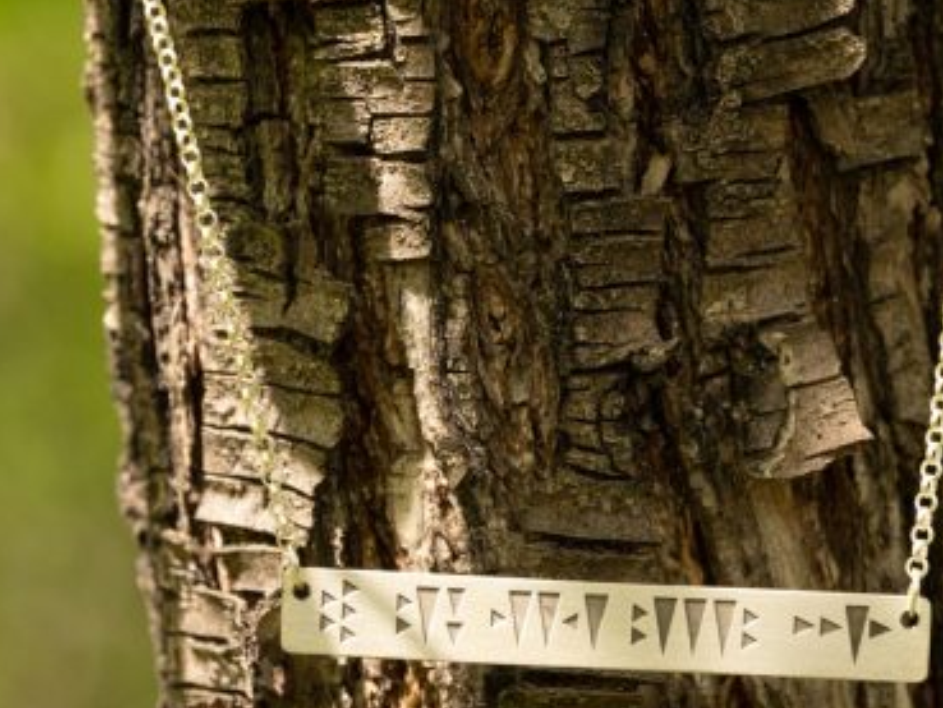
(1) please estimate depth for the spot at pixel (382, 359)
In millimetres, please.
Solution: 215
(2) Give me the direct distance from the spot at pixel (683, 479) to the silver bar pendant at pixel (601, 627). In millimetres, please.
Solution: 11
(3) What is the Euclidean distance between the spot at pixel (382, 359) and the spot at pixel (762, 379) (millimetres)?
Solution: 24
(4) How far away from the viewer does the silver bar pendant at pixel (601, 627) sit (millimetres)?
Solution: 213
